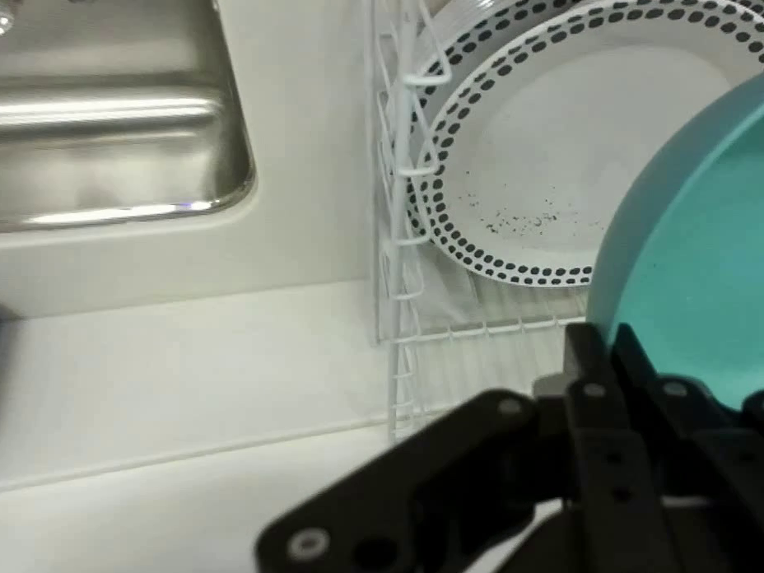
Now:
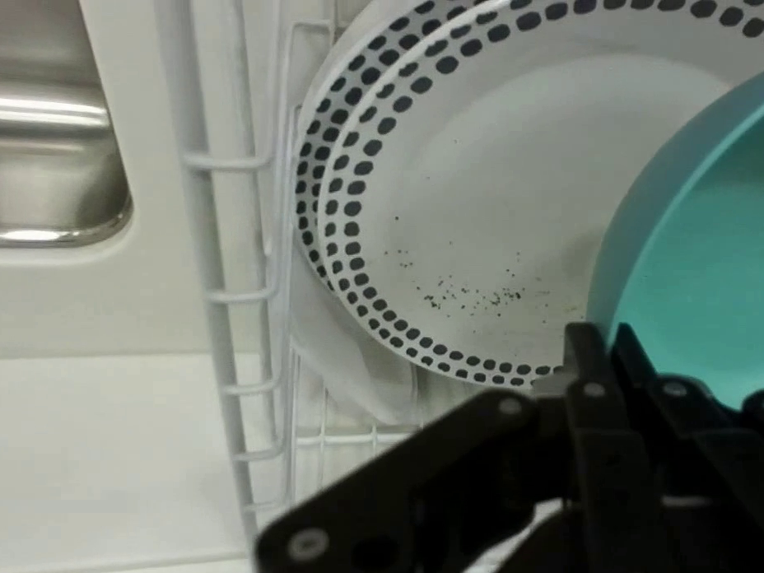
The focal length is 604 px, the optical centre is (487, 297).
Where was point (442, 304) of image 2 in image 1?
[499, 229]
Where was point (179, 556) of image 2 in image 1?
[327, 429]
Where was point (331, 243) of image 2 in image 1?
[424, 195]
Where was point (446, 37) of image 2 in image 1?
[506, 53]
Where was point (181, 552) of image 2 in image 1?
[327, 427]
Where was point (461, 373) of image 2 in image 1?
[514, 279]
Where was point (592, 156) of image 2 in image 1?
[605, 113]
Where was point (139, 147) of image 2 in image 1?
[262, 134]
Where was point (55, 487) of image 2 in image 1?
[228, 391]
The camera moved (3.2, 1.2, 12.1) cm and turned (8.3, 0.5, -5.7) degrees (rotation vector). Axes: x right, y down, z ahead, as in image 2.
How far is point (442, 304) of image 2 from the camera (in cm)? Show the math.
Same point in image 1: (499, 229)
Lens distortion: small
Without the rotation = (499, 229) rotated by (-8.3, -0.5, 5.7) degrees = (496, 318)
Shift in x = 496 - 442 = 54 px
Pixels from centre = 496 - 487 = 9 px
Depth = (focal length * move right - pixels from centre * move ahead) / shift = (604 * 3.2 - 9 * 12.1) / 54 = (1932.8 - 108.9) / 54 = 1823.9 / 54 = 33.8 cm
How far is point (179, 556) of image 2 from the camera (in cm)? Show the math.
Same point in image 1: (327, 429)
Lens distortion: small
Without the rotation = (327, 429) rotated by (-8.3, -0.5, 5.7) degrees = (297, 507)
Shift in x = 297 - 179 = 118 px
Pixels from centre = 297 - 487 = -190 px
Depth = (focal length * move right - pixels from centre * move ahead) / shift = (604 * 3.2 - (-190) * 12.1) / 118 = (1932.8 - (-2299)) / 118 = 4231.8 / 118 = 35.9 cm
